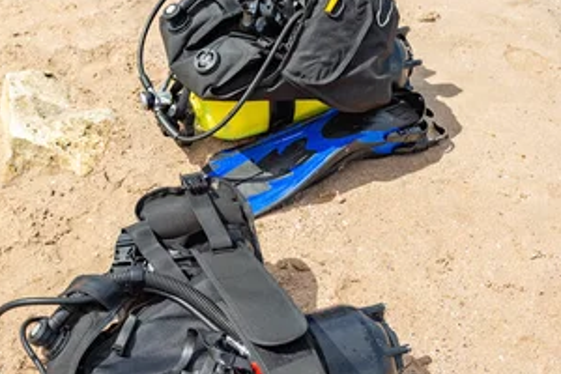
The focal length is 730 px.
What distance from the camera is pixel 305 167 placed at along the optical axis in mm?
3367

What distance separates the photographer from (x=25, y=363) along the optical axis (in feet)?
8.44

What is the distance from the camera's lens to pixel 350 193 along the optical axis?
3.40m

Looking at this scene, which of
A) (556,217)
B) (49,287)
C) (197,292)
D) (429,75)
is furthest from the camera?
(429,75)

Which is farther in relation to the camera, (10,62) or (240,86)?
(10,62)

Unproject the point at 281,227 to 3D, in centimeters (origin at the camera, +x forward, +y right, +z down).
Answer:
(321, 0, 18)

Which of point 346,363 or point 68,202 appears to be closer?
point 346,363

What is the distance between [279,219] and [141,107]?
0.99 meters

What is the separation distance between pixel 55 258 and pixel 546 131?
2.47 metres

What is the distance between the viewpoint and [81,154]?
3325 mm

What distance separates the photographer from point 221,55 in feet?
10.5

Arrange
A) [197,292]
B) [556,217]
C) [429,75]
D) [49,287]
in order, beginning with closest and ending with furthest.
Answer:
[197,292] < [49,287] < [556,217] < [429,75]

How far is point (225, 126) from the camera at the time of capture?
11.1 feet

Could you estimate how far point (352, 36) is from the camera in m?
3.17

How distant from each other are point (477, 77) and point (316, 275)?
1711mm

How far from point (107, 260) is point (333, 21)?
1.38 m

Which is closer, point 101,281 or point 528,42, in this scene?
point 101,281

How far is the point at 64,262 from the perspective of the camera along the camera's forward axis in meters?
2.93

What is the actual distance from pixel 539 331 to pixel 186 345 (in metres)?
1.49

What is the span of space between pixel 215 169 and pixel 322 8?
86cm

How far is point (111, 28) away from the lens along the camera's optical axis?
13.7ft

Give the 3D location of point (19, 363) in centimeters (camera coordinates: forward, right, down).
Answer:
(257, -95, 64)

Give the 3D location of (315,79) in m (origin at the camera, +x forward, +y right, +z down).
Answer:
(3.17, 0.14, -0.46)
